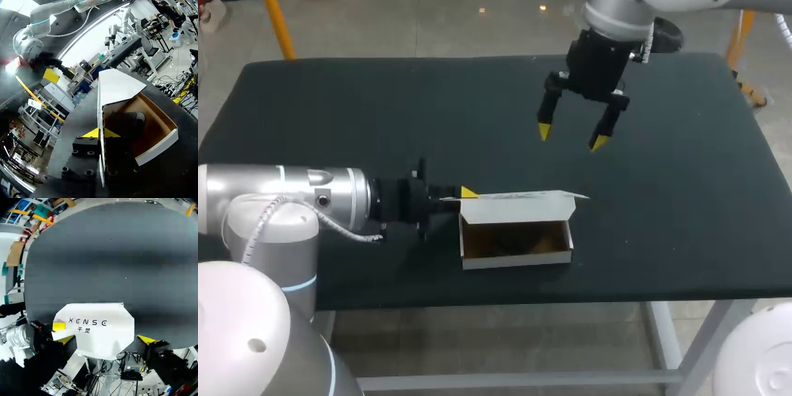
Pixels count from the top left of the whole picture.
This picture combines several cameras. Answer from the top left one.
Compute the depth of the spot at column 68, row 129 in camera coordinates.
518mm
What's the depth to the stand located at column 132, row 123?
187mm
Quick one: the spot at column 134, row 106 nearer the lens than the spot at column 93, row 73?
Yes
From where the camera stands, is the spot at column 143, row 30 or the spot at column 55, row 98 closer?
The spot at column 143, row 30
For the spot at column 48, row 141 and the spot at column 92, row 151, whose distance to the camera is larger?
The spot at column 48, row 141
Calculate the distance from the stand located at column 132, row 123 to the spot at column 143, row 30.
2006mm
